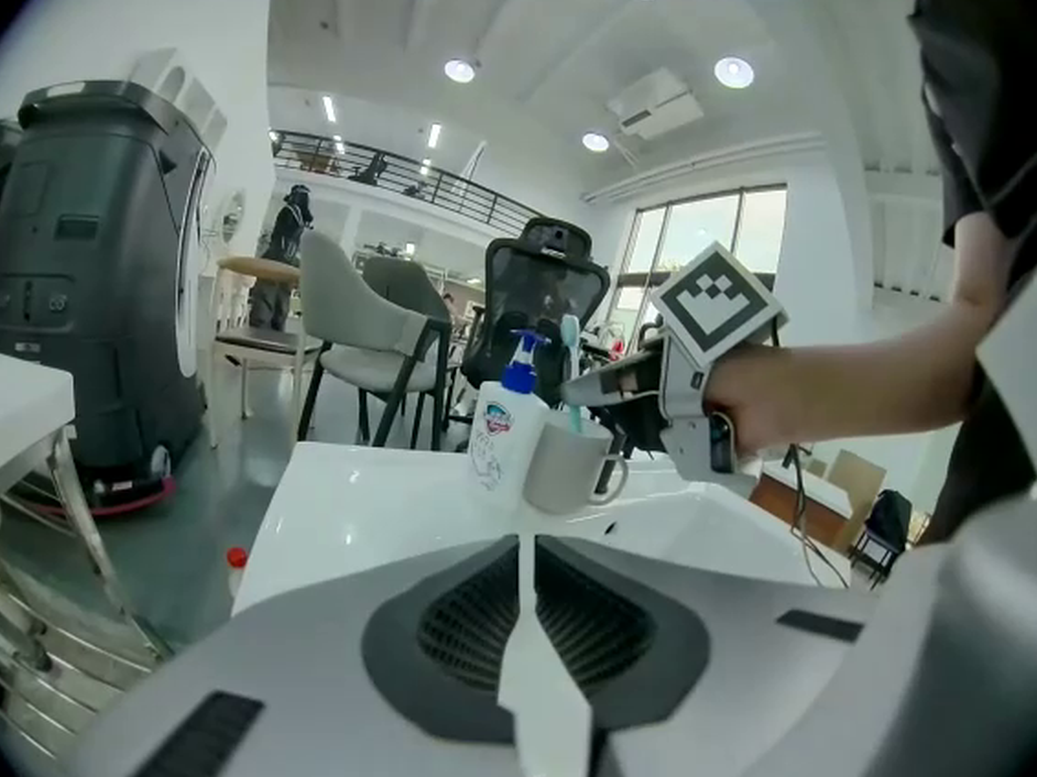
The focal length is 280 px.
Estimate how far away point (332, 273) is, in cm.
55.5
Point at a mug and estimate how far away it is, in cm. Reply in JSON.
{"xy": [567, 464], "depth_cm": 26.3}
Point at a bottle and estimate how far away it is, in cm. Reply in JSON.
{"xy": [510, 413], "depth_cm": 24.2}
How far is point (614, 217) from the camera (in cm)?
538.7
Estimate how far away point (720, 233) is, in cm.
367.3
